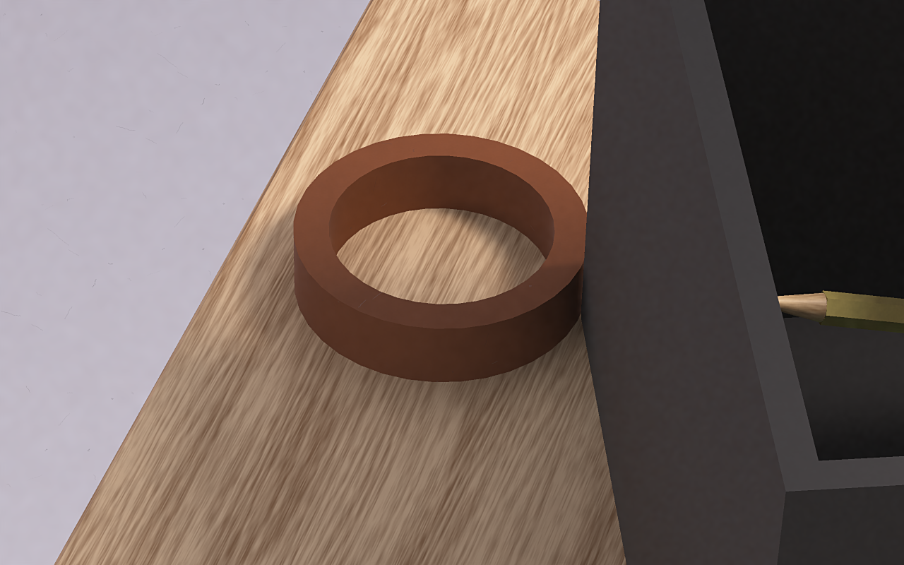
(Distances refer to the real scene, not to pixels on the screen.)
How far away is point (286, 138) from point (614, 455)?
1429 mm

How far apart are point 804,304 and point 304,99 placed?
1496mm

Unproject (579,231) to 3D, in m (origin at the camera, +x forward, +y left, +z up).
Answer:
(1.151, -0.043, 0.017)

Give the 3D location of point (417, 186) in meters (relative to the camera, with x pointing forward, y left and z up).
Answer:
(1.187, 0.012, 0.033)

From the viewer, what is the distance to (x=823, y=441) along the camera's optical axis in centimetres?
110.8

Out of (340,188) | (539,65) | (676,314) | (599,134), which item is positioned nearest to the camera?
(676,314)

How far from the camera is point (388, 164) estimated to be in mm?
1175

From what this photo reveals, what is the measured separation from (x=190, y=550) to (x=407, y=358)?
10.4 cm

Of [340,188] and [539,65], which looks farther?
[539,65]

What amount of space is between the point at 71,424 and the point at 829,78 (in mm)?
1252

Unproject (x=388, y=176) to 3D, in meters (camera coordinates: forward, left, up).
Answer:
(1.179, 0.022, 0.036)

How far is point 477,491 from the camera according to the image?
109.3cm

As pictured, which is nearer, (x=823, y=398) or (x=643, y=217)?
(x=643, y=217)

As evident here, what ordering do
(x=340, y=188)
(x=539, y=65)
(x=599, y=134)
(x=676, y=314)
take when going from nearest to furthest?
(x=676, y=314), (x=599, y=134), (x=340, y=188), (x=539, y=65)

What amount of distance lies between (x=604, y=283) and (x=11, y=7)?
157.6cm

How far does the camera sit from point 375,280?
1167 millimetres

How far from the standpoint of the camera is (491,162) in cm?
117.7

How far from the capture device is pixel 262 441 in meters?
1.108

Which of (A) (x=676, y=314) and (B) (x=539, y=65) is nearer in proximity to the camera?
(A) (x=676, y=314)

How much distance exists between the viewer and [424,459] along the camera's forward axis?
110.3cm

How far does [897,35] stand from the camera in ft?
3.526

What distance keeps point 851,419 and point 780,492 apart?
0.328 m

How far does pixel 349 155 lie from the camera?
1.178 metres
